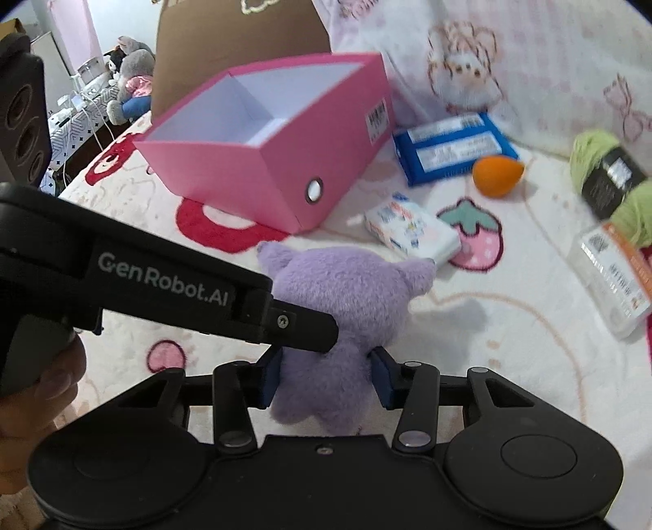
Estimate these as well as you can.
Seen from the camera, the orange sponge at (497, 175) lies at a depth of 9 inches.
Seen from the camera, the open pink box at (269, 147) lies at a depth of 8 inches.
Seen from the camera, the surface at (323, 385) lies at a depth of 5 inches.
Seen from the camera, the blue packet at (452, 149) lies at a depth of 11 inches.
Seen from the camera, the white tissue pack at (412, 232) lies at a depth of 9 inches.
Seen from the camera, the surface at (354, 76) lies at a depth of 9 inches.
